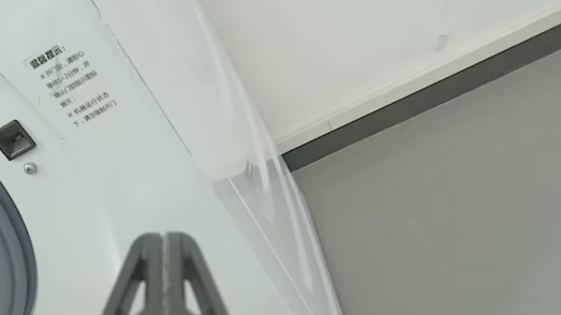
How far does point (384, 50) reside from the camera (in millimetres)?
966

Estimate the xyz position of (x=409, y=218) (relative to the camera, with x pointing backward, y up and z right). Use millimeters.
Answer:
(-837, -91, 185)

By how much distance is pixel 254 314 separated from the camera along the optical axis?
0.399 meters

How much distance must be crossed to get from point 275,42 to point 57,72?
677mm

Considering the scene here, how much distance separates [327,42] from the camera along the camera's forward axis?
0.948m

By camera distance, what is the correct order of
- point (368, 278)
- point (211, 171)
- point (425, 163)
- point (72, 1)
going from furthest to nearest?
1. point (425, 163)
2. point (368, 278)
3. point (211, 171)
4. point (72, 1)

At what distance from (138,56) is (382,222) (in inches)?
24.02

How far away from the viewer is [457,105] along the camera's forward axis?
1.006 metres

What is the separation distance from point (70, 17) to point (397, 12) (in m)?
0.740

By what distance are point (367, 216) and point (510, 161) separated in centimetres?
20.9

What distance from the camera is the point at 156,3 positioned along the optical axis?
444 mm

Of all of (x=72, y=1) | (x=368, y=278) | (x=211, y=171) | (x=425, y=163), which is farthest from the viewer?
(x=425, y=163)

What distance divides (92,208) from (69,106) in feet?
0.284

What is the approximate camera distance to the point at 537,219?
0.742m

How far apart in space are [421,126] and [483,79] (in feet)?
0.413

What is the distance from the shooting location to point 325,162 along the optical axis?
1.046m

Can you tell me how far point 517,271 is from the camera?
689 millimetres

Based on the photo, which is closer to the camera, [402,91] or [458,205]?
[458,205]

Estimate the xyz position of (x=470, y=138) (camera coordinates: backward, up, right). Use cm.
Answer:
(-92.2, 2.6, 28.9)

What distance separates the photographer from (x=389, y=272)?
2.510 feet

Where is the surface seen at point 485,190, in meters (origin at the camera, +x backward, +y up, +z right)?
(-0.820, -0.049, 0.280)

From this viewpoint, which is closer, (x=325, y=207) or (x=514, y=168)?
(x=514, y=168)
